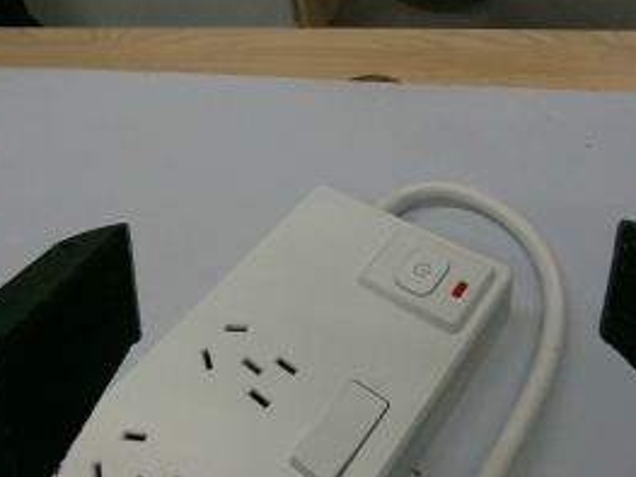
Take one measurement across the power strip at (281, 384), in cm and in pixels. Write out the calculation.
Physical size ≈ 8.7 cm
Edge pixels: (181, 322), (411, 466)
Size in pixels = √((411 - 181)² + (466 - 322)²) = 271 px
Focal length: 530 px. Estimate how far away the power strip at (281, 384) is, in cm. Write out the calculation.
Depth = focal length · physical size / size in pixels = 530 · 8.7 / 271 = 17.0 cm
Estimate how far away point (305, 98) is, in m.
0.302
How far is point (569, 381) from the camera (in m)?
0.170
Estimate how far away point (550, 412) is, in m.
0.164
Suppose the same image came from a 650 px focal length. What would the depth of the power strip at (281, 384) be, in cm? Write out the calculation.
Depth = focal length · physical size / size in pixels = 650 · 8.7 / 271 = 20.9 cm
